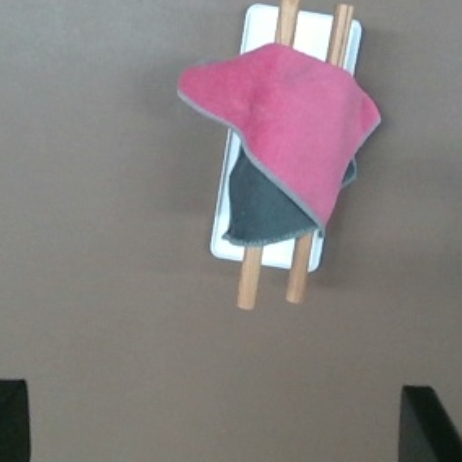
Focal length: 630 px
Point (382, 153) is 0.0 cm above the table.
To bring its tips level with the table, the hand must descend 44.5 cm.
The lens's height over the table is 59.6 cm.
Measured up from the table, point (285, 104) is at 13.3 cm.
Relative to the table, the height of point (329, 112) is 11.9 cm.
